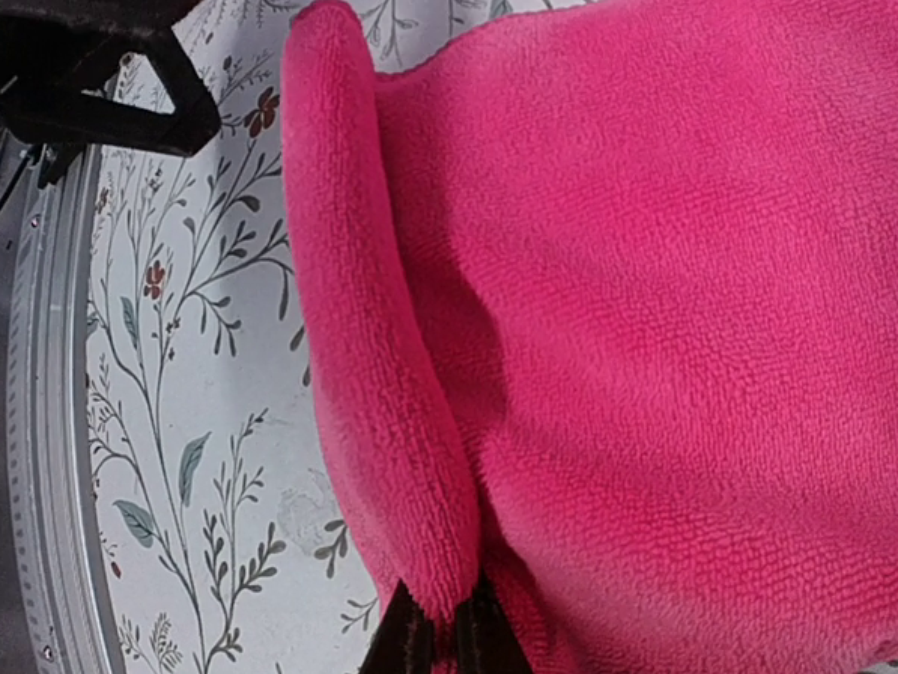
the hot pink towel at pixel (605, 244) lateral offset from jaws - 1.2 inches right
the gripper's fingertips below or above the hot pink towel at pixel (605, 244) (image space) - below
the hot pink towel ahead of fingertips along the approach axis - 1.0 inches
